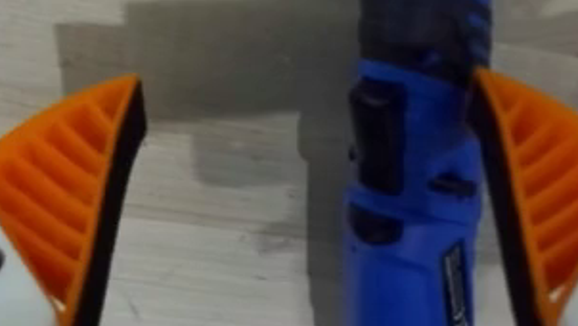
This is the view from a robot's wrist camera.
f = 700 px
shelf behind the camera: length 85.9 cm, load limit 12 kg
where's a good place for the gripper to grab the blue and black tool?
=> around the middle of its body
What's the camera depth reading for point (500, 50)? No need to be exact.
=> Estimated at 9 inches.
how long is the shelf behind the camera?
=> 85.9 cm
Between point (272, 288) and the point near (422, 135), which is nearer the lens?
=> The point near (422, 135), I think.
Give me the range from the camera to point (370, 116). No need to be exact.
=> I'd estimate 7 inches.
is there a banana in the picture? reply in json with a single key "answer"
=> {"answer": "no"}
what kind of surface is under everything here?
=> it's a pale, greyish surface with a wood-like grain.
